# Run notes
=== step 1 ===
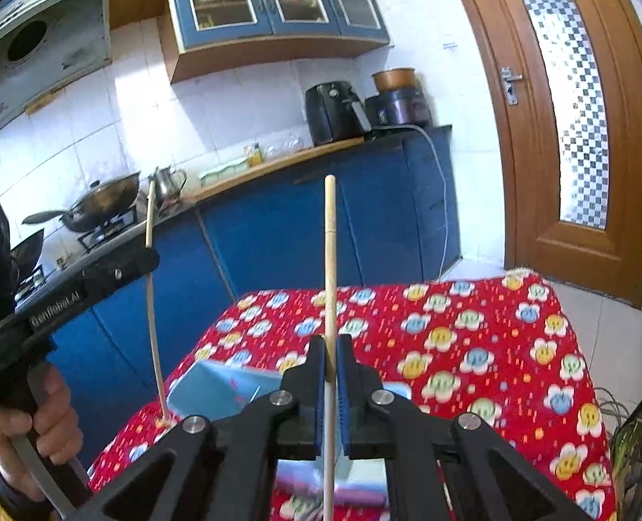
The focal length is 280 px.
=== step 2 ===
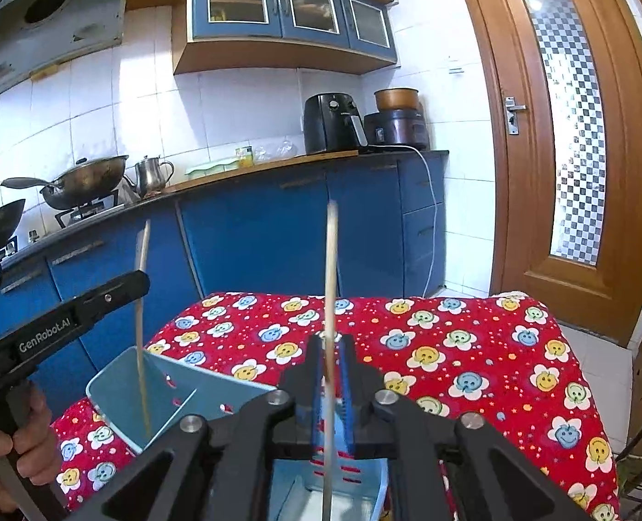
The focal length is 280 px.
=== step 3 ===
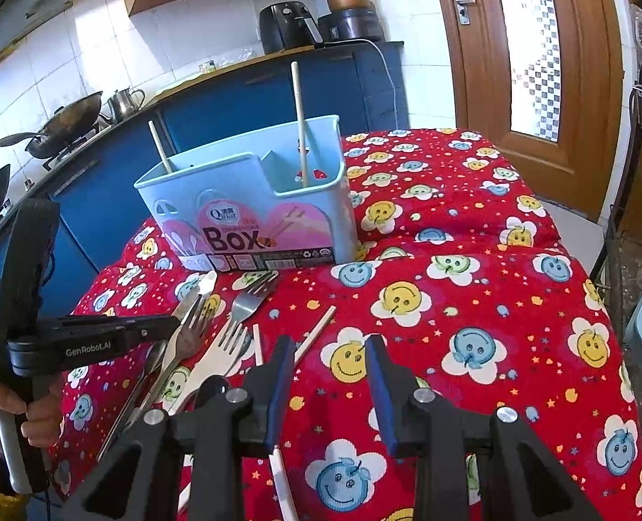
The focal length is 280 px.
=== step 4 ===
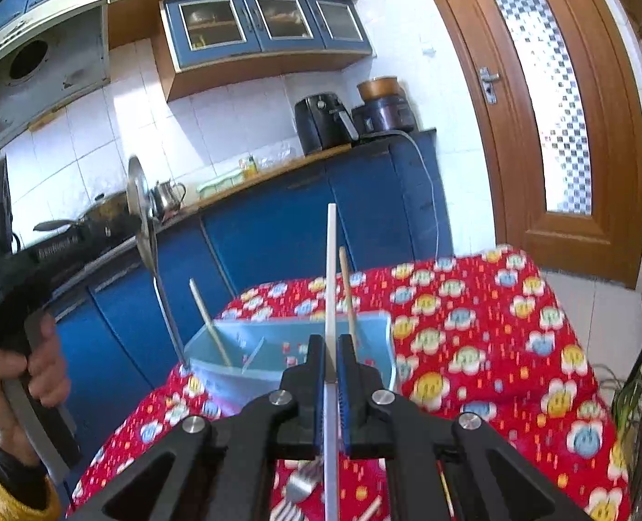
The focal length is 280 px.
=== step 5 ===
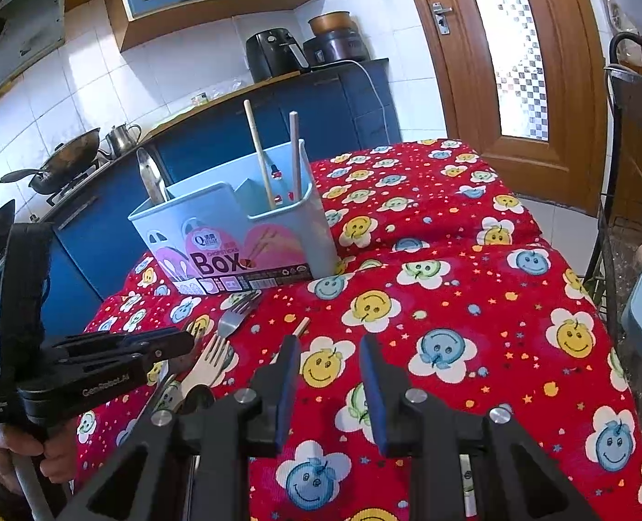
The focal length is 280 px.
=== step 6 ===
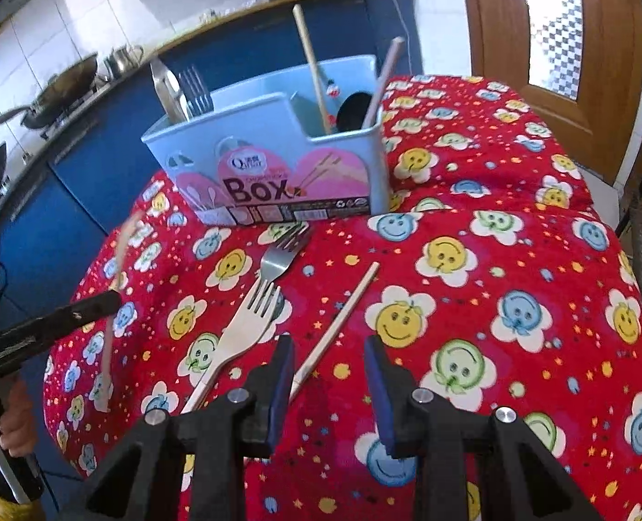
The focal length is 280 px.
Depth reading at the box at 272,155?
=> Approximately 0.179 m.
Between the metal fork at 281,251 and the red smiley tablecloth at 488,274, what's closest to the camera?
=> It's the red smiley tablecloth.
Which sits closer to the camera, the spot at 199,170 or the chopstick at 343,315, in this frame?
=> The chopstick at 343,315 is closest.
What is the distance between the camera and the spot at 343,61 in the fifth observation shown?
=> Approximately 1.099 m.
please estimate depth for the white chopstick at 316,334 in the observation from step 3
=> About 0.177 m from the camera.
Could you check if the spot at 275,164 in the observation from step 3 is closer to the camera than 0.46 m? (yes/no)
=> yes
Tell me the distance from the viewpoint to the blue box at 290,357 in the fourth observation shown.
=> 0.262 m or so.
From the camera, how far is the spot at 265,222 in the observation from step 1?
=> About 0.800 m from the camera.
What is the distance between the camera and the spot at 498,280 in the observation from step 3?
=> It's roughly 0.172 m from the lens.
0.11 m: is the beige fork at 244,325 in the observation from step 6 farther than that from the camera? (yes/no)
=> yes
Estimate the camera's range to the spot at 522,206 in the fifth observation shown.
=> Looks like 0.230 m.
